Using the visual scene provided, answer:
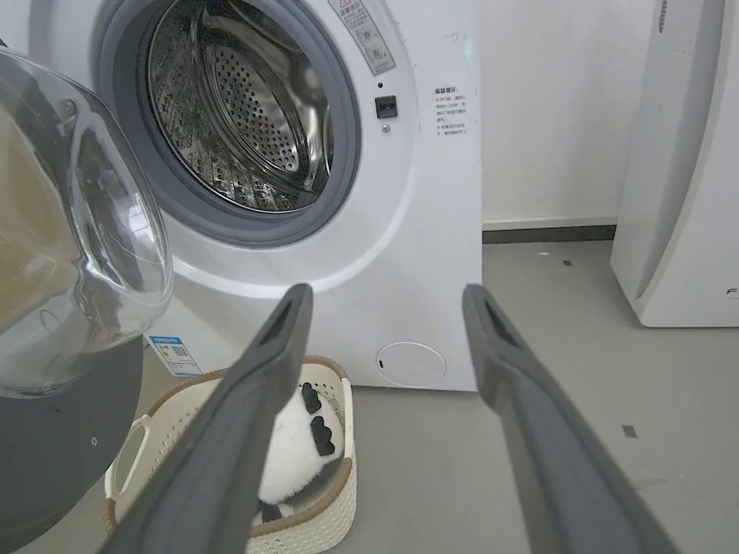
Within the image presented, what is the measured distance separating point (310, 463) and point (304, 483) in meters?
0.027

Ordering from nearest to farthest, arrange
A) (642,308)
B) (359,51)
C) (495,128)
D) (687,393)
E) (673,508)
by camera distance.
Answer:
(359,51), (673,508), (687,393), (642,308), (495,128)

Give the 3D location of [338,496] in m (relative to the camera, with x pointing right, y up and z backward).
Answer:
(-0.033, -0.235, -0.406)

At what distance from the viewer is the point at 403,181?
1.460 feet

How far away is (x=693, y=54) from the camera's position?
1.484 ft

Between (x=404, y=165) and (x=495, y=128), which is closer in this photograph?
(x=404, y=165)

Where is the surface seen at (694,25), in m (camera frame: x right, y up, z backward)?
(0.409, 0.318, -0.441)

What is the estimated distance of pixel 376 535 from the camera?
499 millimetres

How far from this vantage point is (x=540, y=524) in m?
0.063

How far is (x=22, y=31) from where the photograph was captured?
1.373ft

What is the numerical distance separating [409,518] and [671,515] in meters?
0.331

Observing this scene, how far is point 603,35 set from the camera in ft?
2.282

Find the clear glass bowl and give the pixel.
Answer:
(20, 216)

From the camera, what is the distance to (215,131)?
2.639ft

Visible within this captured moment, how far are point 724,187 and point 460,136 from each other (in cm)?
41.6

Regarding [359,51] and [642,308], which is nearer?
[359,51]

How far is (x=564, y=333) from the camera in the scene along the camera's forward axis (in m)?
0.726

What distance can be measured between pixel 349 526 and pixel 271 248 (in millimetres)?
384

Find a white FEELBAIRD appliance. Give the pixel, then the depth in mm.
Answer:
(736, 154), 467 mm
